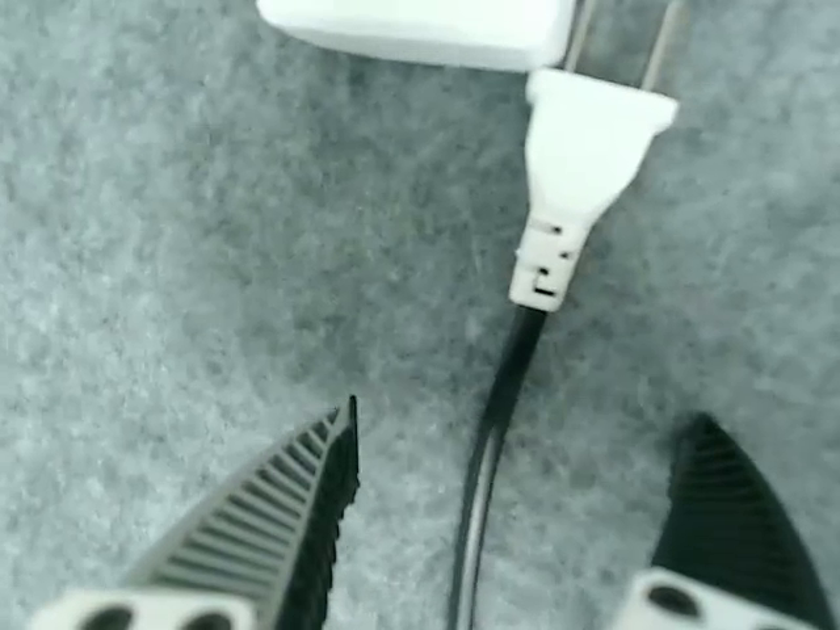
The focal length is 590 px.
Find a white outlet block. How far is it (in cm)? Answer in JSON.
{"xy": [420, 26], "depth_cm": 9.2}
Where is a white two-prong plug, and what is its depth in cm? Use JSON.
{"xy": [587, 142], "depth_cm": 10.0}
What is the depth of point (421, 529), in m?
0.131
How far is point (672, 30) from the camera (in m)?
0.103
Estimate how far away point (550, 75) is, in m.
0.098
